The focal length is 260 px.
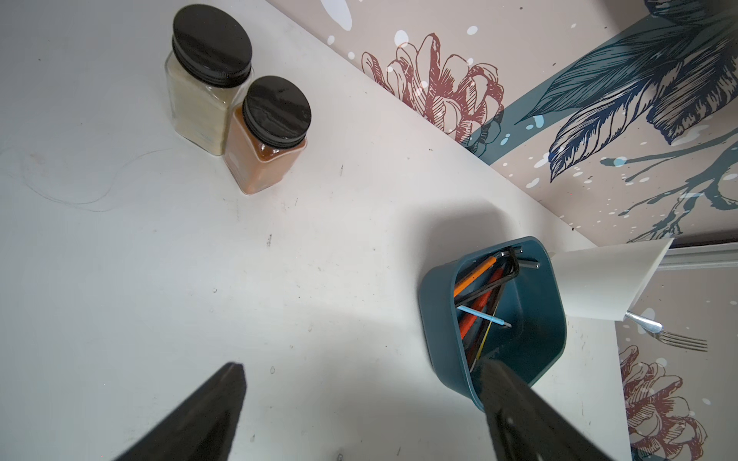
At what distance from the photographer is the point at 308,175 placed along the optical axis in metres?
0.288

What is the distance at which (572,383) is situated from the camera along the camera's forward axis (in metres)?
0.501

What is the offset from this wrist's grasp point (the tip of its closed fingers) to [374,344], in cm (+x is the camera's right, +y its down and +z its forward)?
(1.1, 7.5, 19.5)

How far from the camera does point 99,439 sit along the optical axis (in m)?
0.170

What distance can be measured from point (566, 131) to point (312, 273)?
459mm

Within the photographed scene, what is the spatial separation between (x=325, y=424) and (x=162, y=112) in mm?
304

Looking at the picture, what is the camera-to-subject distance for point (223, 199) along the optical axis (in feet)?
0.779

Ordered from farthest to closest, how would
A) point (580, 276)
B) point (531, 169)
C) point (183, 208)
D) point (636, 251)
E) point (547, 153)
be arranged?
point (531, 169)
point (547, 153)
point (580, 276)
point (636, 251)
point (183, 208)

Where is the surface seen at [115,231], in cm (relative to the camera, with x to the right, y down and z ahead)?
(-18.8, 0.5, 19.4)

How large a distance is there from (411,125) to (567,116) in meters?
0.243

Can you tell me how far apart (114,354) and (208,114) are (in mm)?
172

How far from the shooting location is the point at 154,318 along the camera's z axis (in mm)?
196

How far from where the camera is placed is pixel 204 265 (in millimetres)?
220

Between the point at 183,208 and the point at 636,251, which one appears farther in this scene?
the point at 636,251

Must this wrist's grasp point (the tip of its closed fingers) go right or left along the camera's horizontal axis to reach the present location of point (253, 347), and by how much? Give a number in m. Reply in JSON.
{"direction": "left", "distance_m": 0.097}

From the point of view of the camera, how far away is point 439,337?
0.981 ft

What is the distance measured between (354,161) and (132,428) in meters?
0.294

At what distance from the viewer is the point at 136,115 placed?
21.5 cm

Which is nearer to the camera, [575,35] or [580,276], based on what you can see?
[575,35]

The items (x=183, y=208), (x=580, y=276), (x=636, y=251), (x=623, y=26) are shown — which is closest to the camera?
(x=183, y=208)

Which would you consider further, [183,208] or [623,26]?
[623,26]

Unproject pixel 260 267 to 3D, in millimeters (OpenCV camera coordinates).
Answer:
(-98, 37, 243)

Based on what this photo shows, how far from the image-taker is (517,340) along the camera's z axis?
414 millimetres

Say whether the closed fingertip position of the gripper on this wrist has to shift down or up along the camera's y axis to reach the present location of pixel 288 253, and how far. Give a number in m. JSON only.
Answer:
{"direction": "up", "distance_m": 0.024}

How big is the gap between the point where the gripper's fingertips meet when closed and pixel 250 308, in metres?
0.172

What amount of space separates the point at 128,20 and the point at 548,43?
1.448 ft

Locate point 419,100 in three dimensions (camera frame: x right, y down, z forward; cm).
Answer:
(8.5, -17.9, 39.6)
